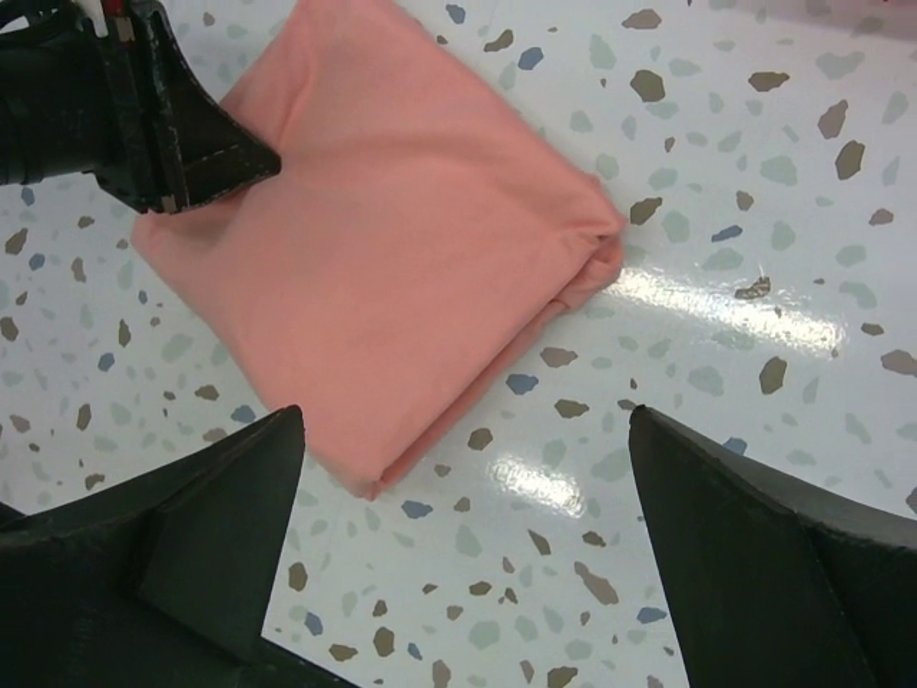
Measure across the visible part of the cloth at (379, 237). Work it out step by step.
Real size ≈ 24.9 cm
Edge pixels: (236, 85), (504, 369)
Size in the image = √((504 − 236)² + (369 − 85)²) = 390 px
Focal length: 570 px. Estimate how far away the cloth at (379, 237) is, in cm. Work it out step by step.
Depth = focal length × real size ÷ size in the image = 570 × 24.9 ÷ 390 = 36.4 cm
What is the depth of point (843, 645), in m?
0.066
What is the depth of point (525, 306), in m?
0.310
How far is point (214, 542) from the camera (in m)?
0.097
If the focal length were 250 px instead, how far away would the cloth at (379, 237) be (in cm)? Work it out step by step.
Depth = focal length × real size ÷ size in the image = 250 × 24.9 ÷ 390 = 16.0 cm
